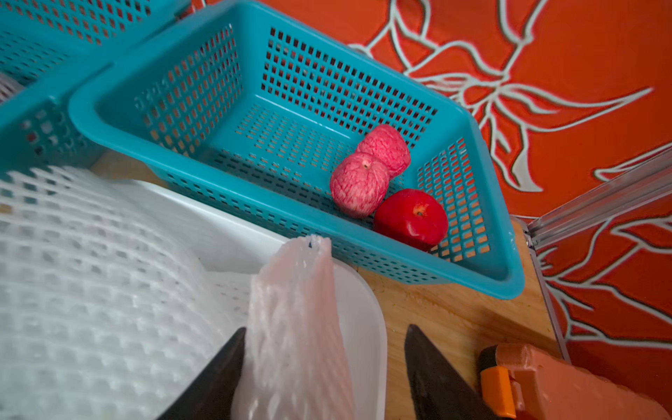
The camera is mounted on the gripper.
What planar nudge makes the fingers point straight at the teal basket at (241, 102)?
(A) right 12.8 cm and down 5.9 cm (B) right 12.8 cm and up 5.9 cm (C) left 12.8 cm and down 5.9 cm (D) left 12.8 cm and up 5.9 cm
(D)
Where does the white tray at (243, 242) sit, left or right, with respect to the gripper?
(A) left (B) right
(A)
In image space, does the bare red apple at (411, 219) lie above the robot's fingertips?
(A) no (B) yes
(B)
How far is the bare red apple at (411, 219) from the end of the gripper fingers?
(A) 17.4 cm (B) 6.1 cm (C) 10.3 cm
(A)
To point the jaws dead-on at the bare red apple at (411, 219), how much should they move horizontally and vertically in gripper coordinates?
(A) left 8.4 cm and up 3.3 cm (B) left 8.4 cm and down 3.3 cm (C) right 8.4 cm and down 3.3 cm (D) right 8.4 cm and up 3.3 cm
(C)
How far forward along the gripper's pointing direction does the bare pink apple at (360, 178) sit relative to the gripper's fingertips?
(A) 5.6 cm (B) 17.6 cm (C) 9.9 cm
(B)
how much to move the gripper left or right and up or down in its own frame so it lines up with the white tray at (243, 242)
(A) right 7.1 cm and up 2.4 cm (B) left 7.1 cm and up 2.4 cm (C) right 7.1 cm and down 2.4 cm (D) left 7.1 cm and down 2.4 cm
(D)
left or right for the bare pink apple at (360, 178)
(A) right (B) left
(A)
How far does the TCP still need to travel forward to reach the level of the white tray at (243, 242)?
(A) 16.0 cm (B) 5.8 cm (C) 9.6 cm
(C)
